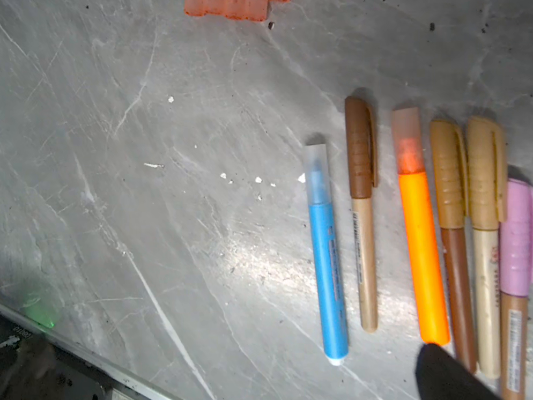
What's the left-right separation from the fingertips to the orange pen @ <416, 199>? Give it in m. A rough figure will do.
right by 0.11 meters
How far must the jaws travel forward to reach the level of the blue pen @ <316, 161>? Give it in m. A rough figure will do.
0.14 meters
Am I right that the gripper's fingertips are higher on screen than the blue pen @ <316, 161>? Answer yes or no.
no
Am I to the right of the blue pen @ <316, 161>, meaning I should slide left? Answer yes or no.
no
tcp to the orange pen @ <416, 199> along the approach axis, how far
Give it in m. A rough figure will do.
0.11 meters
